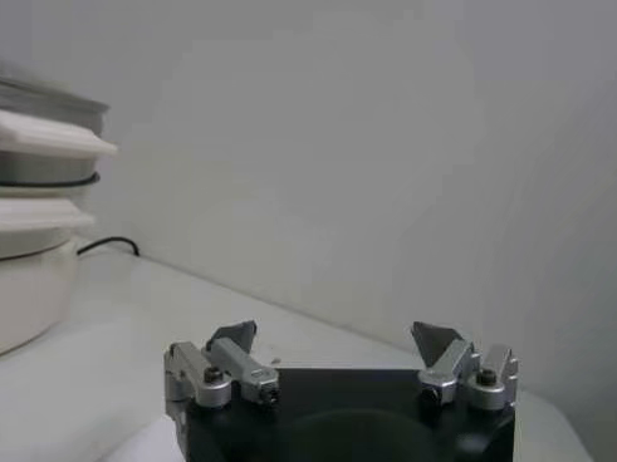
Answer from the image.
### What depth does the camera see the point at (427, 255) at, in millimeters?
529 millimeters.

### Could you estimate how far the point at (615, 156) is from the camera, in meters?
0.455 meters.

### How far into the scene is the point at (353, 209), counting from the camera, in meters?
0.551 meters.

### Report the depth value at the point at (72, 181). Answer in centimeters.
35.4 centimeters.

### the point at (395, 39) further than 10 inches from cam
Yes.

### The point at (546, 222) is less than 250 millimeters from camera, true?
No.

